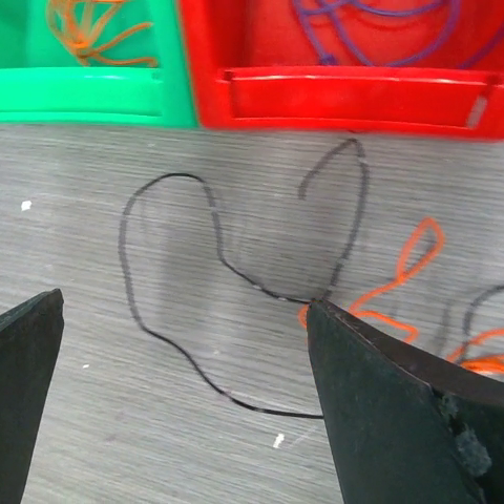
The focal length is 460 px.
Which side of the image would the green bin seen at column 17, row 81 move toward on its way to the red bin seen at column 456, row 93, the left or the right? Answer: right
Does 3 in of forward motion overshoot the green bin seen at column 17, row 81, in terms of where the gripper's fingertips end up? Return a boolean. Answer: false
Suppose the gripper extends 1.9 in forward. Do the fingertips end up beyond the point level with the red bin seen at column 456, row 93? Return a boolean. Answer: false
